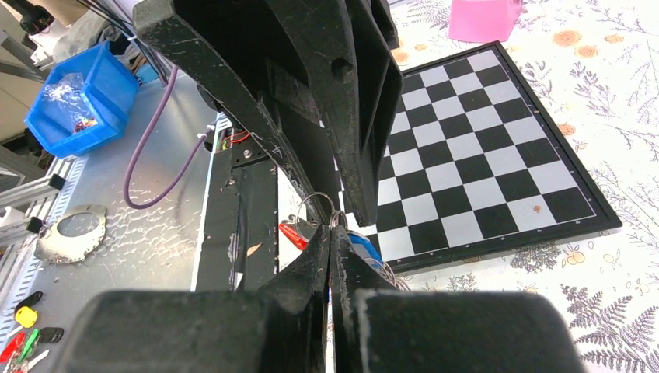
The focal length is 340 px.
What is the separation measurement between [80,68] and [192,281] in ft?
2.12

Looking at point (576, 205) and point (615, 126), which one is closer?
point (576, 205)

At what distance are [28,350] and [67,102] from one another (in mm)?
491

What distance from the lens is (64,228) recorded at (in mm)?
622

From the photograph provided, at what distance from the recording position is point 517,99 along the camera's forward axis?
1.398 feet

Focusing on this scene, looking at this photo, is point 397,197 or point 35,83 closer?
point 397,197

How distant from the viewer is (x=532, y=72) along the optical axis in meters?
0.47

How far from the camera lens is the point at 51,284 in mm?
556

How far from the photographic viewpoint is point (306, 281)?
0.08m

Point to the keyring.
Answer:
(311, 203)

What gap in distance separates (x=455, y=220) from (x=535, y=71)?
0.27 metres

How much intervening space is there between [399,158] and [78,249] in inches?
22.21

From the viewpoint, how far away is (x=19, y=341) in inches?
19.92

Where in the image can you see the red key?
(294, 234)

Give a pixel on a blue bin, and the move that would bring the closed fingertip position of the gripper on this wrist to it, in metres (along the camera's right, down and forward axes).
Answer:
(73,96), offset (-0.546, -0.215, 0.551)

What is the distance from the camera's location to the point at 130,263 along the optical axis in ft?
1.71

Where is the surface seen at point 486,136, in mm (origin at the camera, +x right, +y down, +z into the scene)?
(189, -67, 413)

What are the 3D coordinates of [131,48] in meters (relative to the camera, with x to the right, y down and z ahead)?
(-0.527, -0.372, 0.872)

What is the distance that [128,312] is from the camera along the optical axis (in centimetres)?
3.2

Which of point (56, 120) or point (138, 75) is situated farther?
point (138, 75)

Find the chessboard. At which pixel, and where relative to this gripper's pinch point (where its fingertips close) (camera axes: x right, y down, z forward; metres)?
(482,155), offset (0.179, -0.059, 0.250)
